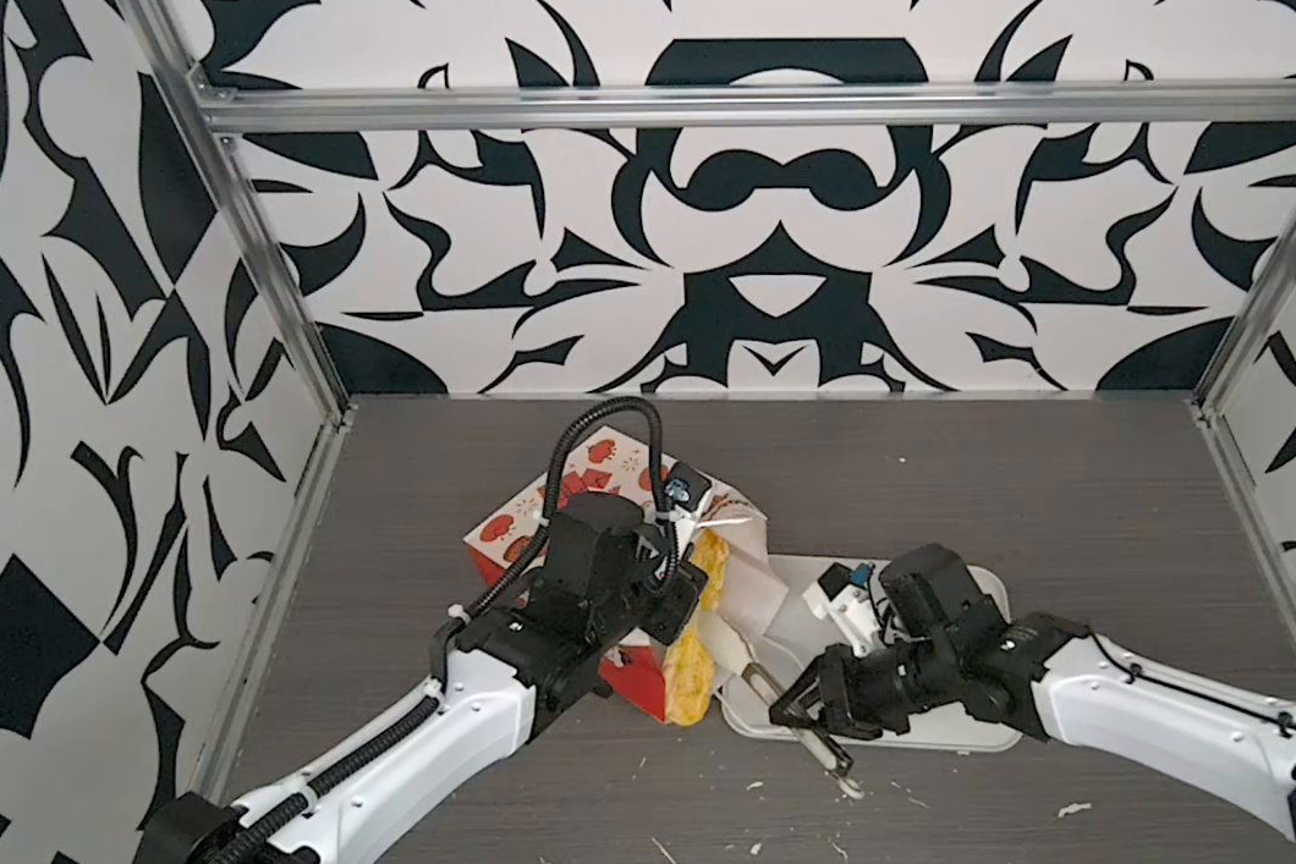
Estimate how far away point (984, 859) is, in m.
0.855
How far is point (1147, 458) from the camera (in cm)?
120.8
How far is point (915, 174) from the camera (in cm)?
104.0
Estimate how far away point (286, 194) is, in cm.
104.8
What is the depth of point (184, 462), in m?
0.954
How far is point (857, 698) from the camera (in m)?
0.743
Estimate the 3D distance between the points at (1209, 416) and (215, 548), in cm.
125.0
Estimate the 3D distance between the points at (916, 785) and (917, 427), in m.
0.529
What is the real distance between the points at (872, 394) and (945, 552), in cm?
59.1
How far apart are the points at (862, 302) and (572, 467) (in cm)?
42.9
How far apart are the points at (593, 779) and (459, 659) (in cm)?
36.9
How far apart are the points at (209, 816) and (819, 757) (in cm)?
46.3
